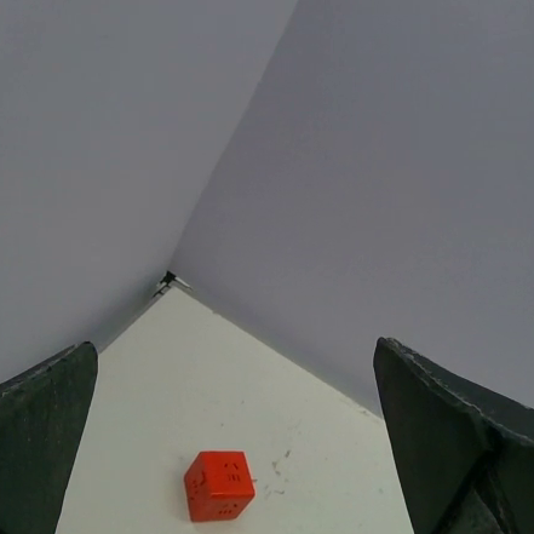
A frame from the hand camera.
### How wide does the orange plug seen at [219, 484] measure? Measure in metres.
0.078 m

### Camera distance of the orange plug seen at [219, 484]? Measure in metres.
0.532 m

